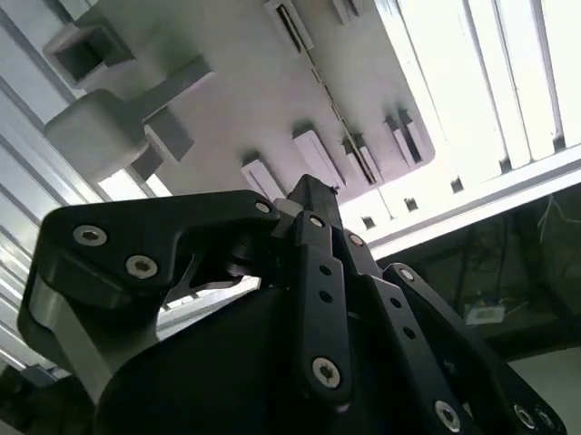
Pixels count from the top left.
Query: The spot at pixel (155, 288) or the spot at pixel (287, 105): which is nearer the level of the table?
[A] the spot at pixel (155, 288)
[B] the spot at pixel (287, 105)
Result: [B]
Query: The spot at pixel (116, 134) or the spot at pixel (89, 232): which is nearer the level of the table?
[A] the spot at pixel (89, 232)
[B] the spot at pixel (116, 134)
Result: [B]
